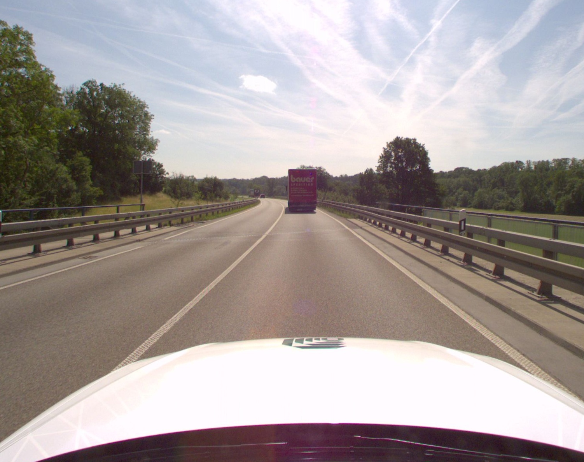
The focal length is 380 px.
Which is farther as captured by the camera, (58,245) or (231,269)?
(58,245)

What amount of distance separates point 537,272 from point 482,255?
1.61 metres

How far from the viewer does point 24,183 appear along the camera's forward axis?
3785 centimetres

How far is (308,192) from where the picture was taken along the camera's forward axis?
33.4m

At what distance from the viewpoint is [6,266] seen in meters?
8.28

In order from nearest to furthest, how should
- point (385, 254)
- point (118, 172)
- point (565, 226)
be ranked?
point (565, 226) < point (385, 254) < point (118, 172)

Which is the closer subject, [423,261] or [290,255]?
[423,261]

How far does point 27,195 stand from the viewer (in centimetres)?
3548

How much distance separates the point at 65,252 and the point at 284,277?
6.55 m

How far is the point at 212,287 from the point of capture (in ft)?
21.6

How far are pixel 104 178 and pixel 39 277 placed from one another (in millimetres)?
61002

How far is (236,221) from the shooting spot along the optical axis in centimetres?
2278

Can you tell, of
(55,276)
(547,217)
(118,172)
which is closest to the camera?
(547,217)

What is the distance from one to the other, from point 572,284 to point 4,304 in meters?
7.57

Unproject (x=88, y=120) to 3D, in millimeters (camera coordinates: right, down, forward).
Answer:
(-33548, -18269, 62596)

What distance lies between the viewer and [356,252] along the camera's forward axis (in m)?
10.1

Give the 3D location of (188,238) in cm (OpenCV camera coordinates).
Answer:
(-390, 23, 1466)

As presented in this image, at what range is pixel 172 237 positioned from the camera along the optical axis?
48.4 feet

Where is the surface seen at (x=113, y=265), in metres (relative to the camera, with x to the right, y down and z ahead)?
(-4.11, 0.75, 9.06)

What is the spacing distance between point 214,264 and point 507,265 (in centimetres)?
597

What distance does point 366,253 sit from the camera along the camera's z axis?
9.73m

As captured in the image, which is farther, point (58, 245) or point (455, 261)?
point (58, 245)

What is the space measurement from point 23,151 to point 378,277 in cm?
3391
